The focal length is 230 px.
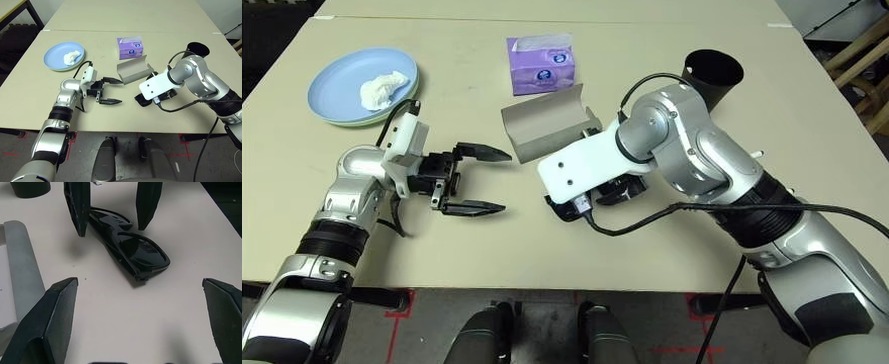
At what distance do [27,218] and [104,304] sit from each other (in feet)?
0.719

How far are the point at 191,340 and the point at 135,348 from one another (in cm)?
4.1

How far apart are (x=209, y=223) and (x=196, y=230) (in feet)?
0.083

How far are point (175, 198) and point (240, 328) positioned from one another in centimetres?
30.4

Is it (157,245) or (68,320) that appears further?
(157,245)

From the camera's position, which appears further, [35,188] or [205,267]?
[35,188]

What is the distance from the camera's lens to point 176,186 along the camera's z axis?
15.35 inches

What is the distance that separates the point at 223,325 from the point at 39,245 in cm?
23.4

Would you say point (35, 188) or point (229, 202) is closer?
point (35, 188)

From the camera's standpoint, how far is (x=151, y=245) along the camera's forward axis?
0.243 m

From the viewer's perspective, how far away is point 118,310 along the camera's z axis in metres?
0.189

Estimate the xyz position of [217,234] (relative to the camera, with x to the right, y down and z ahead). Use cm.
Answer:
(11.4, -4.5, 26.4)

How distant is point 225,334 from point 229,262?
147 millimetres

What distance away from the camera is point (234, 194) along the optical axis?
215.8cm

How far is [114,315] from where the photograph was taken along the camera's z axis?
0.185 meters

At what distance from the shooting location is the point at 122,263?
8.74 inches

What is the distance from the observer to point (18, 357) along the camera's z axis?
7.2 centimetres

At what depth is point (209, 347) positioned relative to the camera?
0.515 feet

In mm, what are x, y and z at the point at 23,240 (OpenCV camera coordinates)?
(-106, -35, 243)

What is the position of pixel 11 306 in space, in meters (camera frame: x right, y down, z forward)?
(-0.095, 0.029, 0.195)

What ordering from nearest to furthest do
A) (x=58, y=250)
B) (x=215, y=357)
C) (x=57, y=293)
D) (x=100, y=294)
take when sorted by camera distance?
(x=57, y=293) → (x=215, y=357) → (x=100, y=294) → (x=58, y=250)

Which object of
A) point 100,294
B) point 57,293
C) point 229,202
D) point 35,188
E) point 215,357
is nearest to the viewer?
point 57,293

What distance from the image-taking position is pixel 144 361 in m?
0.153
